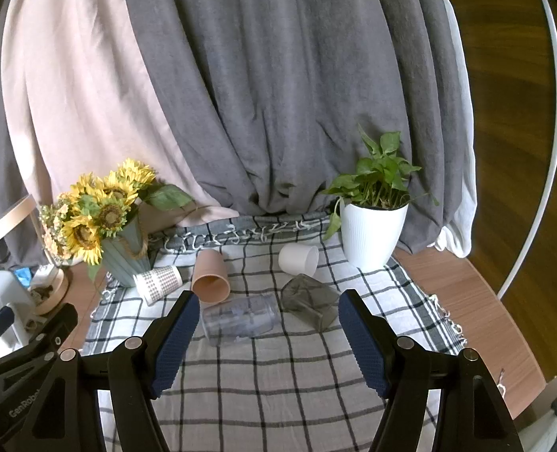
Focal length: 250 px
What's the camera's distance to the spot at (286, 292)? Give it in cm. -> 40.5 cm
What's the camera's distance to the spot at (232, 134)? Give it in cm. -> 49.3 cm
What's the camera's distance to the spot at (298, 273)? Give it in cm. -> 47.1 cm
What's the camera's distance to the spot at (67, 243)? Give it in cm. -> 31.7 cm
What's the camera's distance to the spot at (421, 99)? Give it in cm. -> 36.2 cm
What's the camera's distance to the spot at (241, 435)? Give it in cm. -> 23.9 cm
